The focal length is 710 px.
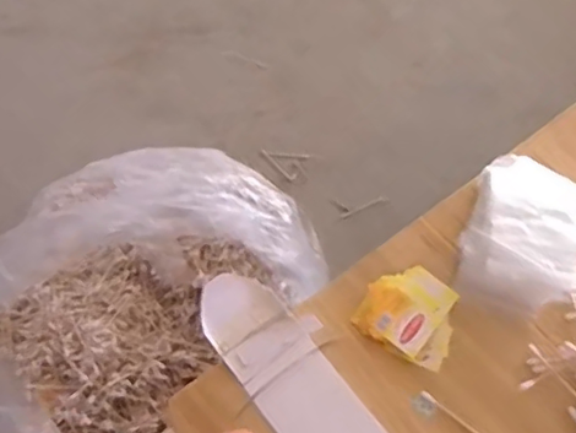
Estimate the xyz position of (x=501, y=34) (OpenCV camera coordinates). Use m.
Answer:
(0.374, -0.319, 1.277)

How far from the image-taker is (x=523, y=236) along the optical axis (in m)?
0.54

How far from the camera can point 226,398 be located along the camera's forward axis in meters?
0.50

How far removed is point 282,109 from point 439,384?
29.51 inches

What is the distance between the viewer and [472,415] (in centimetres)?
51.0

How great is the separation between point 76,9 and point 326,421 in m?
1.03

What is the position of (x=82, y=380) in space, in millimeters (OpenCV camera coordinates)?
(-248, 198, 840)

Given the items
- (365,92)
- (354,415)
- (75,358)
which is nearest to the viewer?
(354,415)

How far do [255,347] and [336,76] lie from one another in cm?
79.4

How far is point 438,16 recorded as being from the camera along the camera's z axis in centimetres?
130.3

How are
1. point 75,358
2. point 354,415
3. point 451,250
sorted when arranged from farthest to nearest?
1. point 75,358
2. point 451,250
3. point 354,415

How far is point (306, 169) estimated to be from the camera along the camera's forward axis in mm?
1127

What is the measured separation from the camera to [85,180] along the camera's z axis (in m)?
1.00

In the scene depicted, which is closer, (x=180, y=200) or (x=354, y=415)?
(x=354, y=415)

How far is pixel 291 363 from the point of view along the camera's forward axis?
1.677 ft

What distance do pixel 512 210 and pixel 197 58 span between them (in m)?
0.80

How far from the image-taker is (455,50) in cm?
125.4

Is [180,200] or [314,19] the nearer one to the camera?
[180,200]

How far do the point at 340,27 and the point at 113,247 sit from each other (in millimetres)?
615

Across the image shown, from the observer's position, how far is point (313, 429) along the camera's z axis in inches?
19.59

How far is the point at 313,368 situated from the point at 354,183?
632mm

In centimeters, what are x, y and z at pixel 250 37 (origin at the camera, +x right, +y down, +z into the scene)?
(-6.7, -31.7, 125.5)
